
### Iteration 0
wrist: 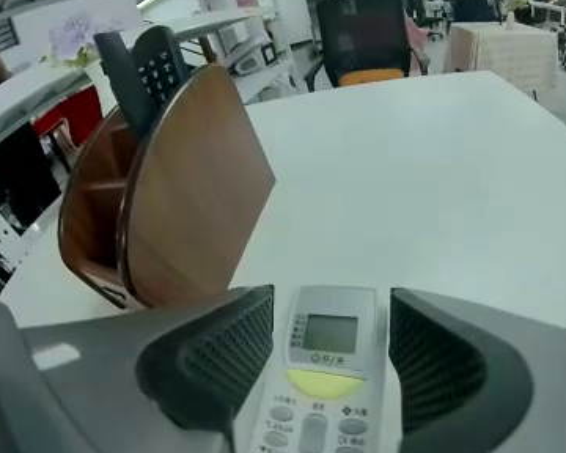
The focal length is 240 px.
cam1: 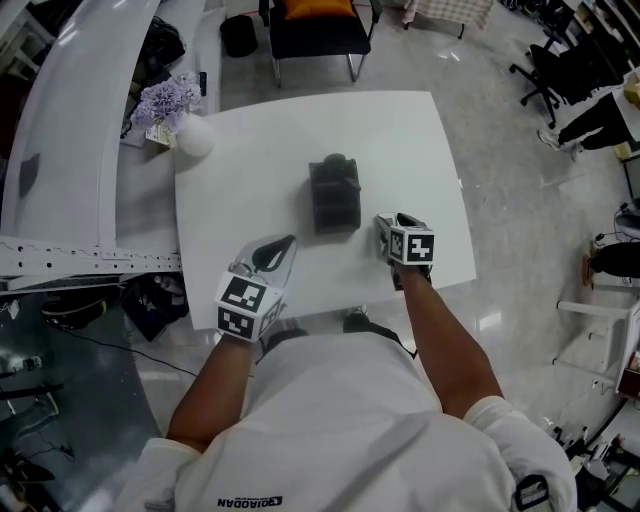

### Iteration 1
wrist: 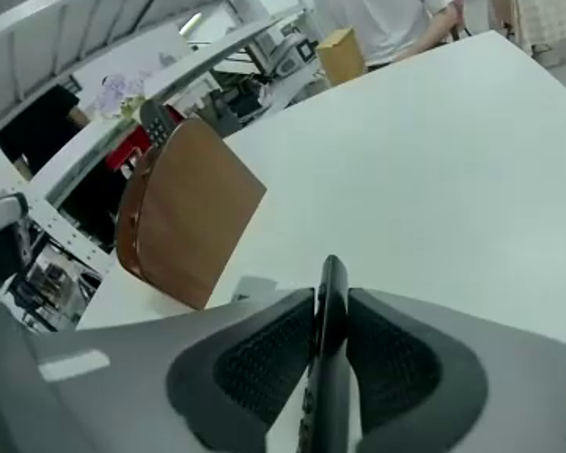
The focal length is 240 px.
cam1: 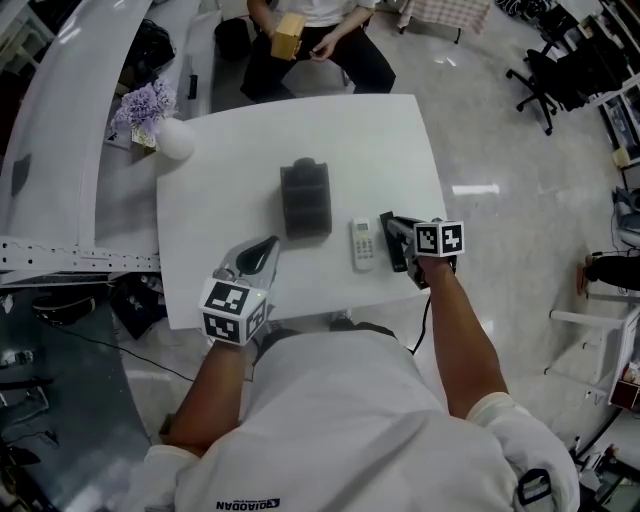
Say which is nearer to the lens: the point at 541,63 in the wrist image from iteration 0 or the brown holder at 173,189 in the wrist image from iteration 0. the brown holder at 173,189 in the wrist image from iteration 0
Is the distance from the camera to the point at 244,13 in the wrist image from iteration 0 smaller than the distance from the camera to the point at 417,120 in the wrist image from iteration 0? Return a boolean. false
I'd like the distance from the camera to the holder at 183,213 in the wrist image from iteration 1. 218 millimetres
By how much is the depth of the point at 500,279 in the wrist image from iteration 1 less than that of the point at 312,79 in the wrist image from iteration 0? 852 millimetres
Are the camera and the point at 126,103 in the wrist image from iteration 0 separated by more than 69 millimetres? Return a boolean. true
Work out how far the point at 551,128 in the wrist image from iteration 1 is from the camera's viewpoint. 96 millimetres
